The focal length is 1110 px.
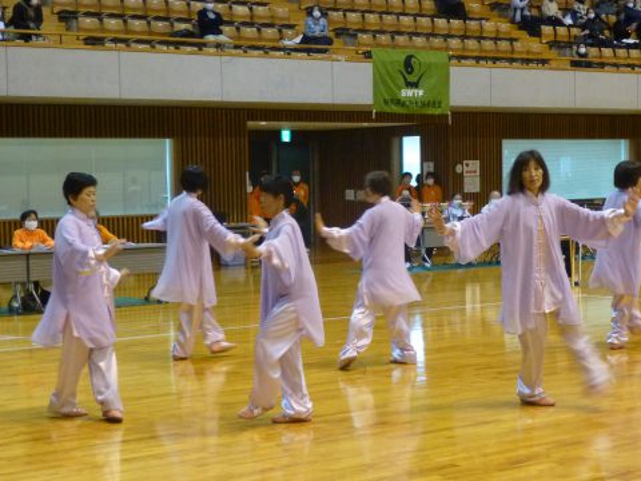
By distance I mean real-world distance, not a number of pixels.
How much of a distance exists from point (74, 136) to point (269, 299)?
13.0 m

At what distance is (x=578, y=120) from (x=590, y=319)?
45.9 feet

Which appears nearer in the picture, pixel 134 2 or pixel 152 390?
pixel 152 390

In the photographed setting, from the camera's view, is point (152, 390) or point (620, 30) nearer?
point (152, 390)

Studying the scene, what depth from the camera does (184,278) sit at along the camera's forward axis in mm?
9998

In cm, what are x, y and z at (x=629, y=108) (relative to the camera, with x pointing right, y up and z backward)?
(677, 288, -2420)

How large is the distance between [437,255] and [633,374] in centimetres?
1346

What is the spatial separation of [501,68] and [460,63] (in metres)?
1.06

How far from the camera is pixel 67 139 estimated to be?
766 inches

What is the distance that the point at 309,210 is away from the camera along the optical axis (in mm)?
26158

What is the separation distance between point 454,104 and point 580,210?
1425cm

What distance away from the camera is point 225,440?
22.5 feet

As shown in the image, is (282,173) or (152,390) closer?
(152,390)

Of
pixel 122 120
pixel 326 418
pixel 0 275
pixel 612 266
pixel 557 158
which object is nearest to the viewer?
pixel 326 418

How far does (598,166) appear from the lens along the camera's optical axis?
26437mm

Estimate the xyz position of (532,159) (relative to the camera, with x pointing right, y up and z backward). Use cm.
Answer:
(144, 55, -754)

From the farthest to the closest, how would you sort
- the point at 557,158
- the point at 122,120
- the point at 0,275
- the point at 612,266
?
1. the point at 557,158
2. the point at 122,120
3. the point at 0,275
4. the point at 612,266

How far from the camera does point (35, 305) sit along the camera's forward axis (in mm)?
14205

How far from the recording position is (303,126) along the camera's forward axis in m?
24.1

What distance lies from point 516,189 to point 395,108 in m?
13.2

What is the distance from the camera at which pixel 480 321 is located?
1237 centimetres

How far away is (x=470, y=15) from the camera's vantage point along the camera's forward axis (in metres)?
24.9

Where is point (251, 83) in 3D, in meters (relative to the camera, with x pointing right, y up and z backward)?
(-1.20, 2.74, -19.33)
